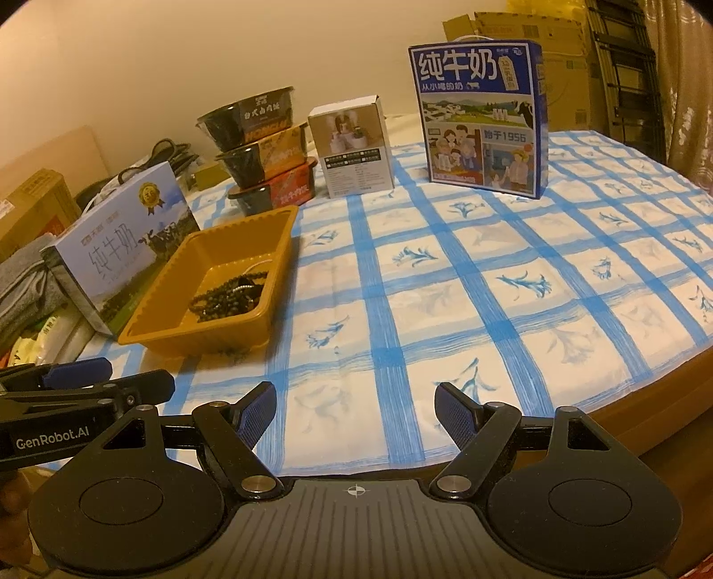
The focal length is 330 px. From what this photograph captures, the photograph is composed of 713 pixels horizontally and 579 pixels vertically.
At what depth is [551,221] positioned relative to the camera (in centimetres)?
43.3

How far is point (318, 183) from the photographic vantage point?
76.0 centimetres

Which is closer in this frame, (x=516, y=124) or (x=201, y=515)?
(x=201, y=515)

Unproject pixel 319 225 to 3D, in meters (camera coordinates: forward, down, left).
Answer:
(0.573, -0.146, 0.062)

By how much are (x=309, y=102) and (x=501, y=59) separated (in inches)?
40.79

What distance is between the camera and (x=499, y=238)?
426 millimetres

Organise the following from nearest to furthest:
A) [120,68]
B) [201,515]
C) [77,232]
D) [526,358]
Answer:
1. [201,515]
2. [526,358]
3. [77,232]
4. [120,68]

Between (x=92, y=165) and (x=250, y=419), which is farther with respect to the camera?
(x=92, y=165)

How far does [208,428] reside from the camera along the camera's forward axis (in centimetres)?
7.7

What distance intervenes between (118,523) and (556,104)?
47.19 inches

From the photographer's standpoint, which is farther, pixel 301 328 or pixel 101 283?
pixel 101 283

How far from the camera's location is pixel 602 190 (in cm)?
48.5

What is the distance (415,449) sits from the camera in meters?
0.24

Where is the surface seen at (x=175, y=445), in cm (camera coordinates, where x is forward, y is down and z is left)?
(8.1, 4.0, 5.2)

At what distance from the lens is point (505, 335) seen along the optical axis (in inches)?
11.75

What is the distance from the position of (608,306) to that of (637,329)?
4.4 cm

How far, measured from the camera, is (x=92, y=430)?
0.10 m

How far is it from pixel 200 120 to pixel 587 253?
2.229 ft

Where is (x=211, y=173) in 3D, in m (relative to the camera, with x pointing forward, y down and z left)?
(1.005, -0.462, 0.491)

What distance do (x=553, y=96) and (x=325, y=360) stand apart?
1049mm

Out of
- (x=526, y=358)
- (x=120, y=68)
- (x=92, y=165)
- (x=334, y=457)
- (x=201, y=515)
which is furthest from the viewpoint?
(x=92, y=165)

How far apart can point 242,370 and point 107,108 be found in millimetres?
1590

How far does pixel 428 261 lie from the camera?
0.42 m
